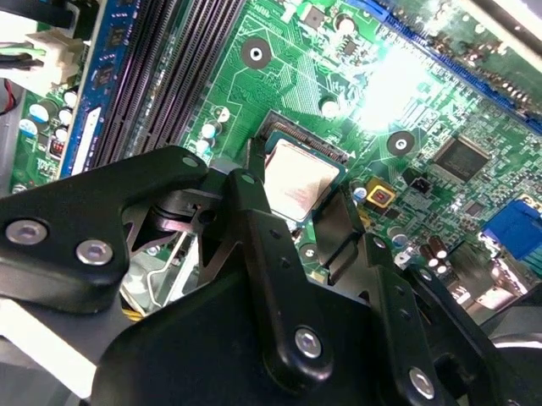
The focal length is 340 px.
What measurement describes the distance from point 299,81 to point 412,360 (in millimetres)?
110

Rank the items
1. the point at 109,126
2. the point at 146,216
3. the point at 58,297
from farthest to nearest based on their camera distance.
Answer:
the point at 109,126, the point at 146,216, the point at 58,297

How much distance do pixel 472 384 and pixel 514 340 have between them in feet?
0.196

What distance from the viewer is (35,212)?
66 millimetres

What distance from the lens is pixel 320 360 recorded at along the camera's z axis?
0.061 m

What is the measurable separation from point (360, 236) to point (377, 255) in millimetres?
12

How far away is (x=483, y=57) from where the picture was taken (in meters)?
0.086

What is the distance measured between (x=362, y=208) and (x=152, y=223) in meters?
0.104

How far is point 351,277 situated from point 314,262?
0.252ft

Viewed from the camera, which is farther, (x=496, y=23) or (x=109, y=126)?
(x=109, y=126)

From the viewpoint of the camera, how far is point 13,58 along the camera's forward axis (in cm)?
11.0

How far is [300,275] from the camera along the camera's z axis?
0.079m

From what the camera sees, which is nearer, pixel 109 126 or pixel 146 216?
pixel 146 216

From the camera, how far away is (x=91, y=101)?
12.2 centimetres

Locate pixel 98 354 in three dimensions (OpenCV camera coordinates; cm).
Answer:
(-3.0, 2.7, 5.8)

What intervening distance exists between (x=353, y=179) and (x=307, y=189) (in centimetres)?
2.7

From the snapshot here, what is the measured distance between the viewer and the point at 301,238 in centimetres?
18.0

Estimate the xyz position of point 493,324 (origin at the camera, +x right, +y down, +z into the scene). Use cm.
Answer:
(9.2, 5.1, 13.7)

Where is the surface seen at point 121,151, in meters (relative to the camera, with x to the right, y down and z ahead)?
(-0.068, -0.023, 0.153)

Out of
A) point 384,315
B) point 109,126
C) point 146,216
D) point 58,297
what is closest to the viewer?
point 58,297

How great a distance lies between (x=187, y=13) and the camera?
0.413ft

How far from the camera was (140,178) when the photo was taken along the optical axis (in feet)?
0.295

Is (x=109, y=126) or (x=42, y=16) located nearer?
(x=42, y=16)
